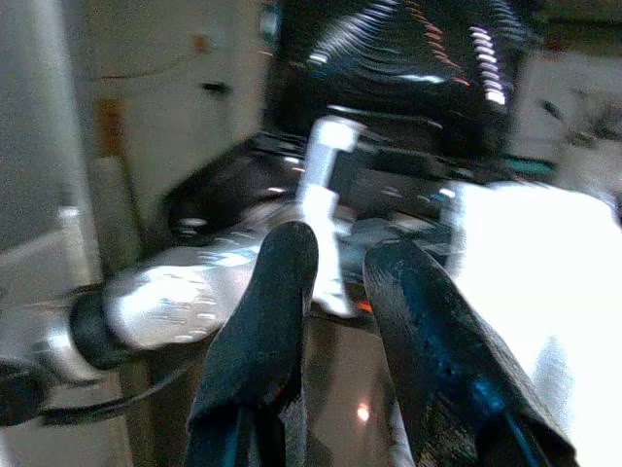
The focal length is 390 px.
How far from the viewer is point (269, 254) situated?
0.086 metres

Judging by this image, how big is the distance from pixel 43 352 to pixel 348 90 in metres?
0.583

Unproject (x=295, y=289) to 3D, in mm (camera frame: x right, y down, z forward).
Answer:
(-3, 12, 75)

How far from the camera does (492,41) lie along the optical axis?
62.2 centimetres

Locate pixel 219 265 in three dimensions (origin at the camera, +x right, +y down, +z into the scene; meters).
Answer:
(-0.058, 0.023, 0.253)

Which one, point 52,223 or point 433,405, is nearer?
point 433,405

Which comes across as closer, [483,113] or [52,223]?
[52,223]

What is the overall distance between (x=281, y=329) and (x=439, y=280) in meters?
0.032

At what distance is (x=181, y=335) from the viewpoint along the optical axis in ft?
0.847

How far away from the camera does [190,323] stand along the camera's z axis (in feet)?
0.837

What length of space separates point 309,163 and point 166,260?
4.81 inches

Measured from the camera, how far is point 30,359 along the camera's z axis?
259 mm

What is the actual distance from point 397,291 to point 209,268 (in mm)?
195

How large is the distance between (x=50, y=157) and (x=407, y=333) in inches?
19.05

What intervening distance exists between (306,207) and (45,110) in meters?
0.365

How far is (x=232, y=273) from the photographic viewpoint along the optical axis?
0.251 metres

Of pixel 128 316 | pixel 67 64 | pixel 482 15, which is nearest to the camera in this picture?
pixel 128 316

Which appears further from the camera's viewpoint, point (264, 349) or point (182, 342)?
point (182, 342)

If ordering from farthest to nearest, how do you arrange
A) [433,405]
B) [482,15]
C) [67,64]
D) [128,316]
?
[482,15]
[67,64]
[128,316]
[433,405]

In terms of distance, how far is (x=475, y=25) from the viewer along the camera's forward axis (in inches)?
24.31

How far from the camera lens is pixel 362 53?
65.8 centimetres

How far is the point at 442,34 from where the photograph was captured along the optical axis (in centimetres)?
63.2

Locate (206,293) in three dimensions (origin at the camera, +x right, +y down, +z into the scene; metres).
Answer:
(-0.066, 0.041, 0.253)
